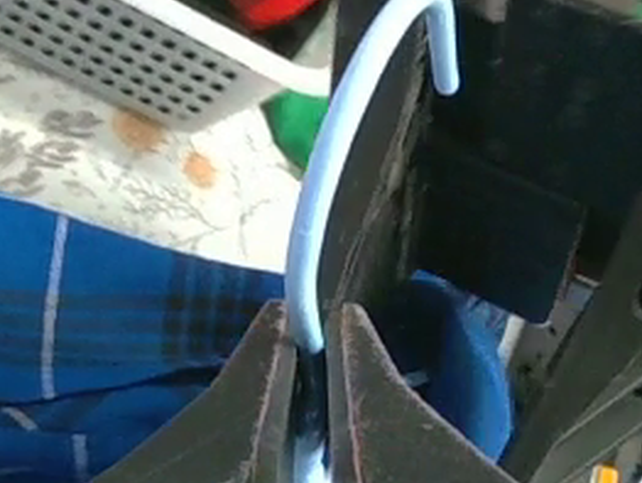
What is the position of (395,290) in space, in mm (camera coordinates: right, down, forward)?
(19, 12, 244)

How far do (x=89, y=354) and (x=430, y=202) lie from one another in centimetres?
16.0

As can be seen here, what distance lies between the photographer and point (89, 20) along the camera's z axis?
16.59 inches

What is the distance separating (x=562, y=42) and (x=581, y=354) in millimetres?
62

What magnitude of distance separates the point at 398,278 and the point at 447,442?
0.503ft

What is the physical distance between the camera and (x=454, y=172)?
227 mm

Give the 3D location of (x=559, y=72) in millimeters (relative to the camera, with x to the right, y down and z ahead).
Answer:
(48, -34, 190)

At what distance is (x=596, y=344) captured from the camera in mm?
190

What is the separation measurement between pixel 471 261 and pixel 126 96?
0.283 metres

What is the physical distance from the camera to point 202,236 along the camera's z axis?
0.483 m

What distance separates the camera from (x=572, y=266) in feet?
0.744

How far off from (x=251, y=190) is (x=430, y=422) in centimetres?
42.7

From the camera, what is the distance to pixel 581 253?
221 mm

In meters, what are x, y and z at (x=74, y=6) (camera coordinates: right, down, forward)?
(-0.107, -0.103, 0.413)

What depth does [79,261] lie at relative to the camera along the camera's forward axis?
0.359 meters

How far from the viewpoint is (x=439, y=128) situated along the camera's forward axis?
0.220 m

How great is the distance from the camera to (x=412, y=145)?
213 mm
